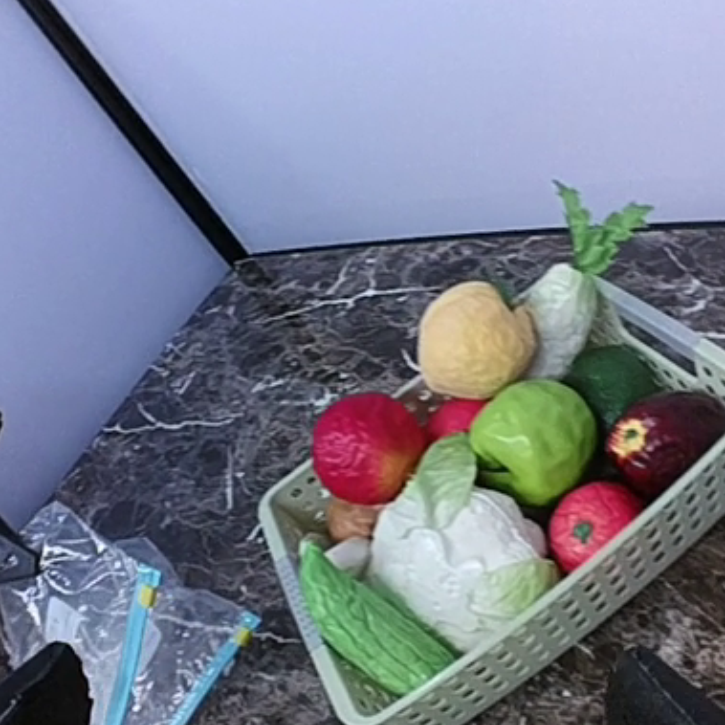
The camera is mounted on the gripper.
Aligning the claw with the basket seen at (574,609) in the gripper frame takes 124 millimetres right and 176 millimetres down.
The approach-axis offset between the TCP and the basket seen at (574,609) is 172 millimetres.
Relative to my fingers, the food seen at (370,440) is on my right.
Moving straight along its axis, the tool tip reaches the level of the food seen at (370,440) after 276 millimetres.
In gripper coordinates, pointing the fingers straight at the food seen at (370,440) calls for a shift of 14 millimetres right and 131 millimetres down.
